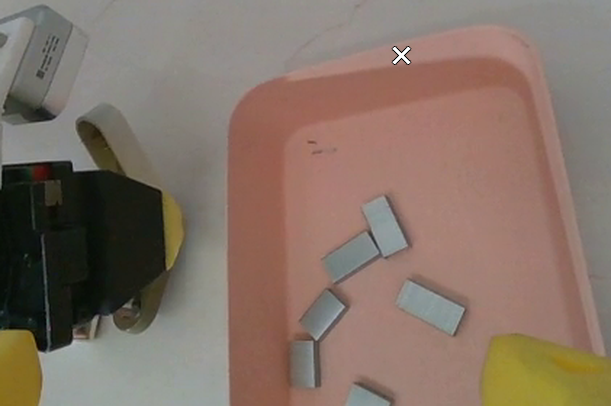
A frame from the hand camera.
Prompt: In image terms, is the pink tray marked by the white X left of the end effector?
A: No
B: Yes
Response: A: No

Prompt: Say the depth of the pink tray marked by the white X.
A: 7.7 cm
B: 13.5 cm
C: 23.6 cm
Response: C: 23.6 cm

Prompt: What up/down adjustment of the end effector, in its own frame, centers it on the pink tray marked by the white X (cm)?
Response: 0.4 cm up.

